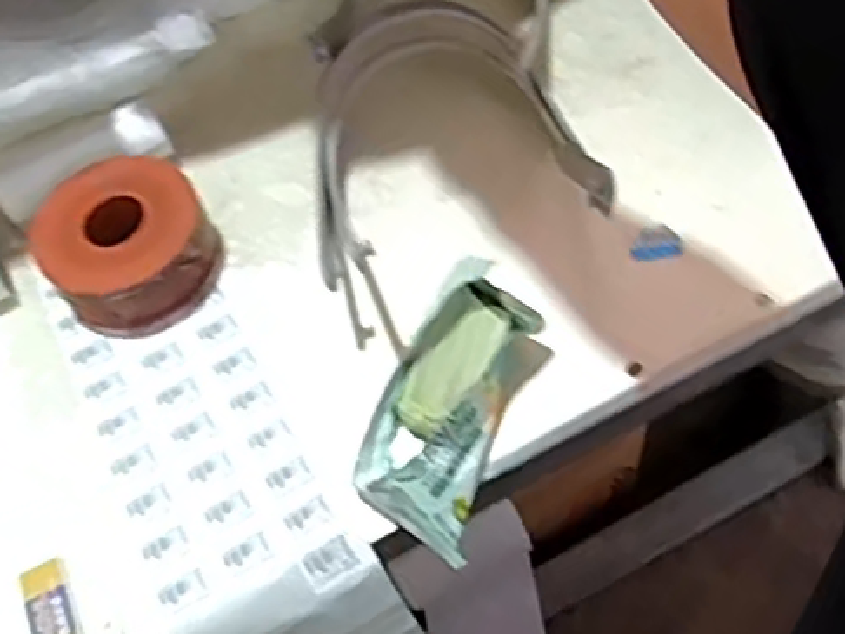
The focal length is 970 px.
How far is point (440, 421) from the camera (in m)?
0.52
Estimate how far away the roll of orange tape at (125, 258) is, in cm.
60.3
